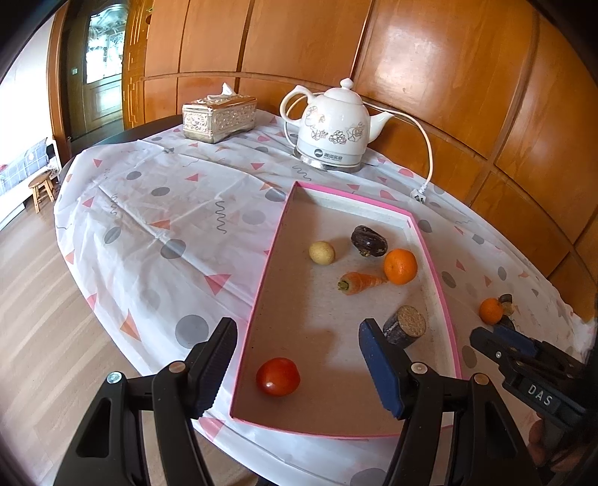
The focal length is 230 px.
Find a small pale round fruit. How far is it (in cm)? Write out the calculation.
Position in the image: (321, 252)
Opposite edges: (308, 253), (335, 253)
Apparent span = 335 - 308 = 27 px
Real span ~ 2.7 cm
Distance from the camera = focal length * real span / apparent span = 230 * 2.7 / 27 = 23.0 cm
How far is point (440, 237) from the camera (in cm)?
34.7
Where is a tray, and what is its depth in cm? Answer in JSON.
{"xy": [262, 284], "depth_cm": 18.4}
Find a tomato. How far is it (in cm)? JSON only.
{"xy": [277, 376], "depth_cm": 13.7}
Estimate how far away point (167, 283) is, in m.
0.196
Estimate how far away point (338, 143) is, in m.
0.390
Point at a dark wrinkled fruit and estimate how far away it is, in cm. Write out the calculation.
Position in the image: (368, 241)
Opposite edges: (352, 232), (384, 254)
Apparent span = sqrt((384 - 352)**2 + (254 - 232)**2) = 39 px
Real span ~ 4.5 cm
Distance from the camera = focal length * real span / apparent span = 230 * 4.5 / 39 = 26.5 cm
